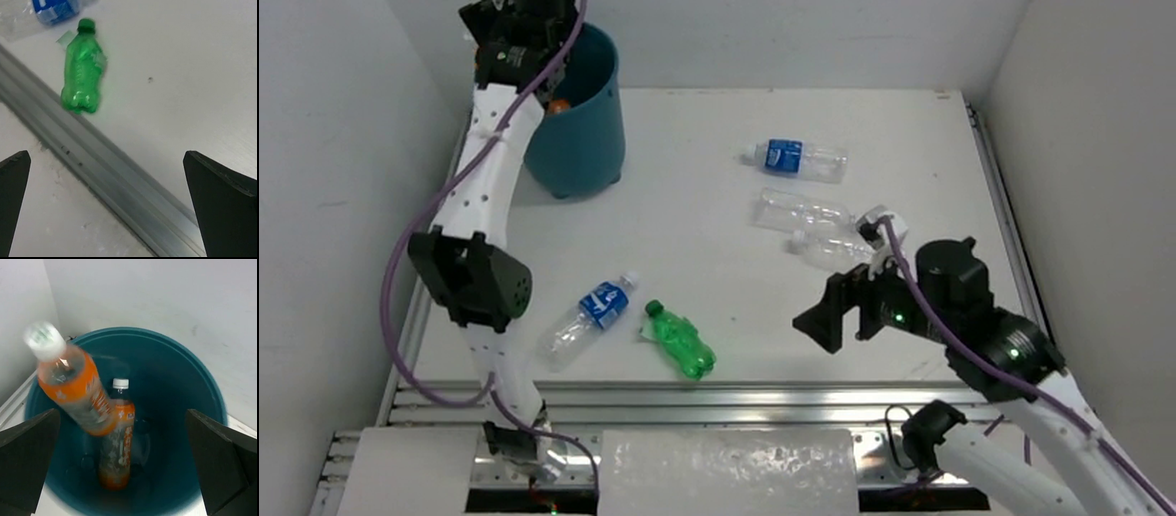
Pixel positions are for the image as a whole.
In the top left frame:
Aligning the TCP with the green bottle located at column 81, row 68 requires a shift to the left.
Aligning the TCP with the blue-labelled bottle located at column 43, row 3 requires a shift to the left.
